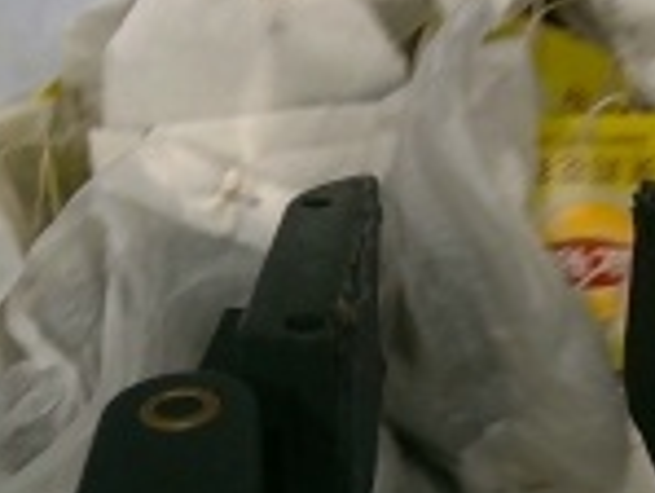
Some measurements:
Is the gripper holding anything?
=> Nothing can be seen held in the gripper, though it is right up close to the crumpled plastic and may be touching it.
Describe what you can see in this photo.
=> A dark gripper part with holes in it reaches up from the bottom of the view, in front of crumpled, translucent whitish plastic. Pale, papery items lie behind it, and yellow packaging with a red and white logo is on the right. The picture is blurry, and another dark part shows at the right edge.
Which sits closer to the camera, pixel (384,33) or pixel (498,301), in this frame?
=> Pixel (498,301).
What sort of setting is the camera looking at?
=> A cluttered pile of bags and packaging
